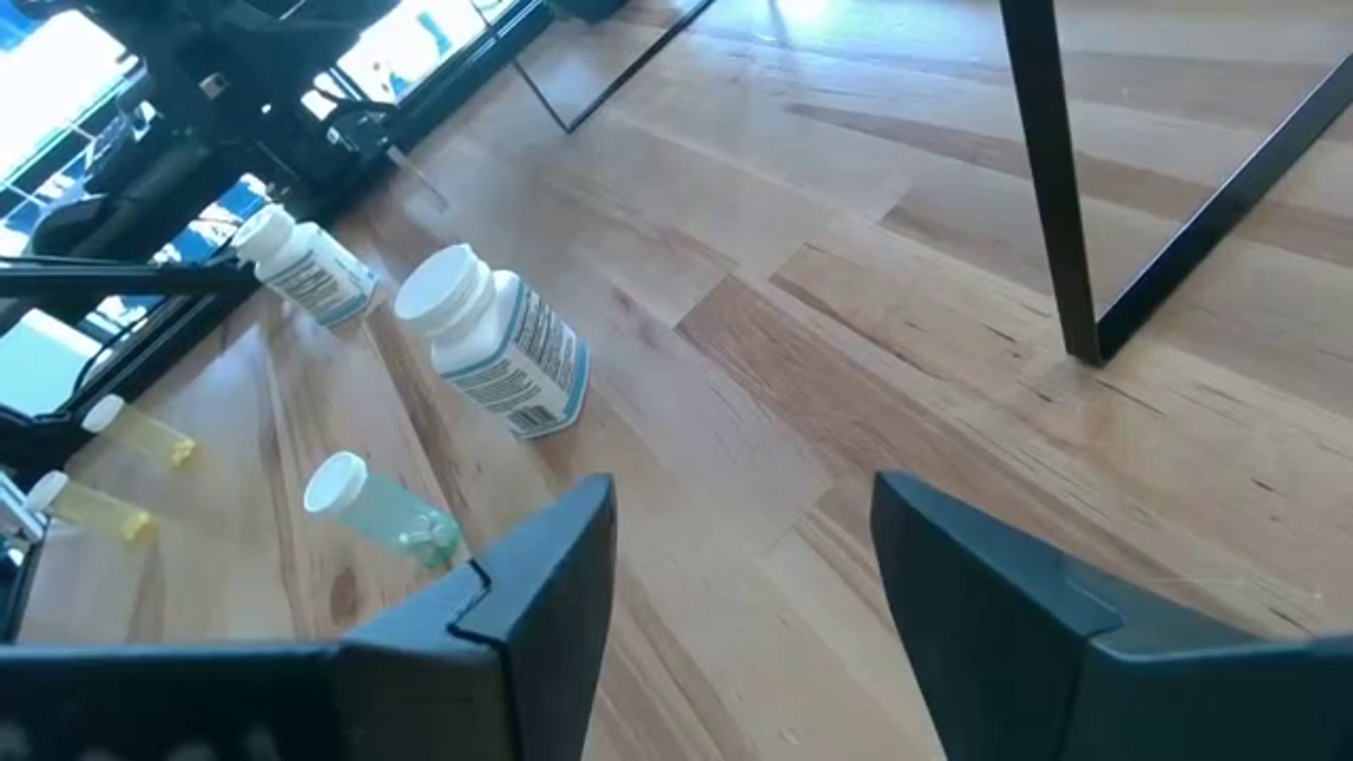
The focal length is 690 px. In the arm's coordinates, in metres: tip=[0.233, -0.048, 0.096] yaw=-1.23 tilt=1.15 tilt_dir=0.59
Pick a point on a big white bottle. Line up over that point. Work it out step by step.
Big white bottle: at (510, 356)
Spot straight below the gripper: (936, 698)
Gap right in the picture ≈ -0.127 m
Gap up in the picture ≈ 0.135 m
Picture right, in the arm's axes = (cos(yaw), sin(yaw)) = (cos(-1.23), sin(-1.23)) = (0.334, -0.942)
Picture up, in the arm's axes = (-sin(yaw), cos(yaw)) = (0.942, 0.334)
Move = gap right * picture right + gap up * picture up = -0.127 * (0.334, -0.942) + 0.135 * (0.942, 0.334) = (0.085, 0.165) m
Target = tip + move = (0.233, -0.048) + (0.085, 0.165) = (0.318, 0.117) m
Distance to move = sqrt(0.085^2 + 0.165^2) = 0.186 m
Lined up before moving (within 0.02 m)? 0.186 >= 0.02, so no
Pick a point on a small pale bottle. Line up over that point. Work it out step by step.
Small pale bottle: at (354, 495)
Spot straight below the gripper: (936, 698)
Gap right in the picture ≈ -0.189 m
Gap up in the picture ≈ 0.084 m
Picture right, in the arm's axes = (cos(yaw), sin(yaw)) = (cos(-1.23), sin(-1.23)) = (0.334, -0.942)
Picture up, in the arm's axes = (-sin(yaw), cos(yaw)) = (0.942, 0.334)
Move = gap right * picture right + gap up * picture up = -0.189 * (0.334, -0.942) + 0.084 * (0.942, 0.334) = (0.016, 0.206) m
Target = tip + move = (0.233, -0.048) + (0.016, 0.206) = (0.249, 0.158) m
Distance to move = sqrt(0.016^2 + 0.206^2) = 0.207 m
Lined up before moving (within 0.02 m)? 0.207 >= 0.02, so no
